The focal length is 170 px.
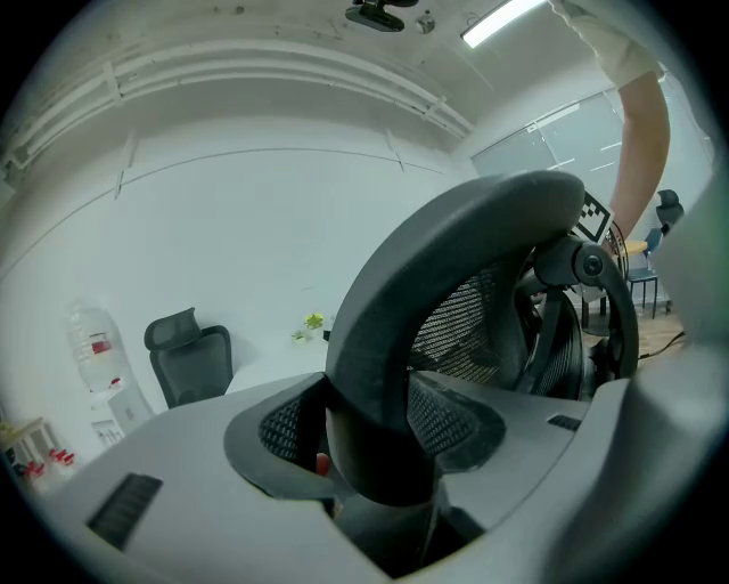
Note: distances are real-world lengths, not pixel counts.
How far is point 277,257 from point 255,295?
0.925ft

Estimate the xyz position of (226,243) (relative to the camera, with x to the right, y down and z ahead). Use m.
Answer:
(-0.866, -0.285, 0.896)

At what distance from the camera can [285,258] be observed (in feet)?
3.51

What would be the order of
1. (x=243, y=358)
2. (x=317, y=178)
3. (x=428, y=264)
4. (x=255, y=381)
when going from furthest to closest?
(x=317, y=178), (x=243, y=358), (x=255, y=381), (x=428, y=264)

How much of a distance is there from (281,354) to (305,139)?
1749 mm

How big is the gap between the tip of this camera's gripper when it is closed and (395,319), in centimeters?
3.8

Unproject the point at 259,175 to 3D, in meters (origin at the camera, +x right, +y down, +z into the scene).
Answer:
(-0.776, -0.835, 1.021)

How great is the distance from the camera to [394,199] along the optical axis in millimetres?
1608

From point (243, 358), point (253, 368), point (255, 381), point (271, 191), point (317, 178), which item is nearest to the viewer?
point (255, 381)

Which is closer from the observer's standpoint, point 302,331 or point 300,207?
point 302,331

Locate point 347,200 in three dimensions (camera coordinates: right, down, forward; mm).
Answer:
(-144, -740, 1348)

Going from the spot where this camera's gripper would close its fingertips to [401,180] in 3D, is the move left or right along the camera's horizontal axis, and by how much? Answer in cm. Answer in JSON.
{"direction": "right", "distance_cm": 38.8}

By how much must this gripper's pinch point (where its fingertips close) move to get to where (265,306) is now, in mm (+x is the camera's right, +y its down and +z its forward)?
(-618, 52, 872)

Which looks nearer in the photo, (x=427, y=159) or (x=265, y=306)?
(x=265, y=306)

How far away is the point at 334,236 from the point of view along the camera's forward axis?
1.25m

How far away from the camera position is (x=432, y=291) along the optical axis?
9.5 cm

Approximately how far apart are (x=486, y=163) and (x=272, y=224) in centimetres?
311.9

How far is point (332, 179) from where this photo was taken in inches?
51.25

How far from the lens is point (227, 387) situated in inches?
27.17

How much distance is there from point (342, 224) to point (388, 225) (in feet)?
1.51

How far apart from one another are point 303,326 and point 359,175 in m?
1.40

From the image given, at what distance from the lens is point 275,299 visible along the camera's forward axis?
1.01m

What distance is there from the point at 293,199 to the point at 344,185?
0.47m

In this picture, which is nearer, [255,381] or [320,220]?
[255,381]

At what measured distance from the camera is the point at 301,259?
1.12 metres

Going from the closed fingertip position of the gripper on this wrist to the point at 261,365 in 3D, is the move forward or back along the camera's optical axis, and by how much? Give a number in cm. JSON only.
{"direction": "forward", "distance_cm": 67.5}

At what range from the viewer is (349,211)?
52.75 inches
